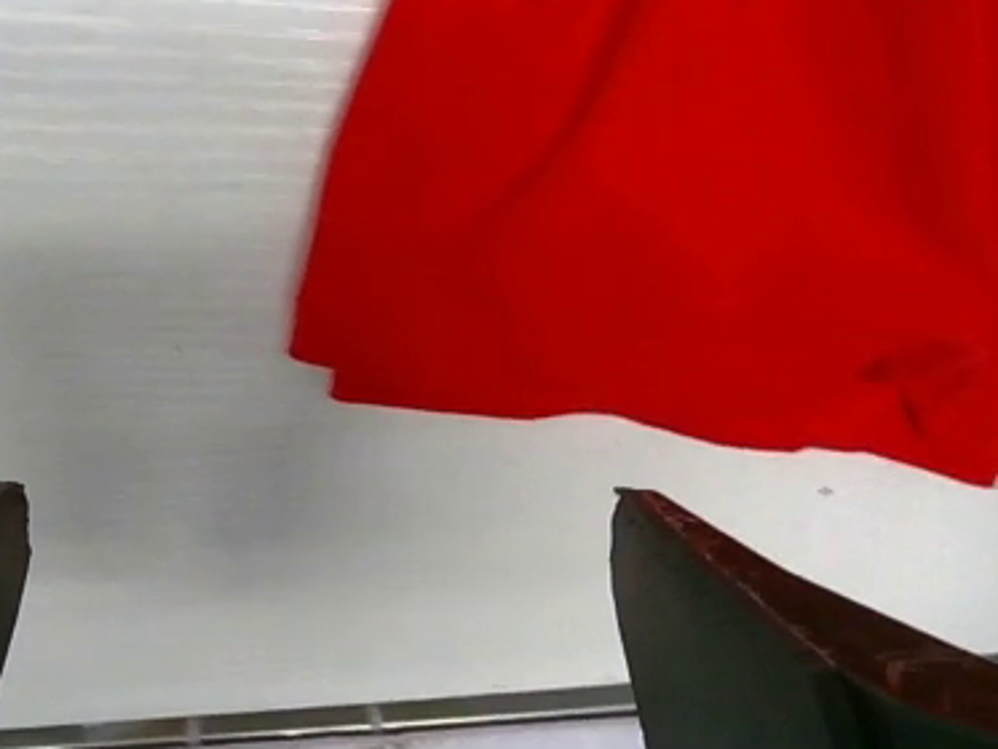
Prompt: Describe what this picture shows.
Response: A red cloth lies on a pale, whitish surface, with the dark fingers of a gripper reaching in from the bottom and a metal strip along the lower edge.

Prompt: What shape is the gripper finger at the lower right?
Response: It is a wedge that narrows to a tip at its upper left.

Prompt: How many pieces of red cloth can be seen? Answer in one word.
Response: One

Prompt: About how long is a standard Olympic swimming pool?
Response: 50 metres

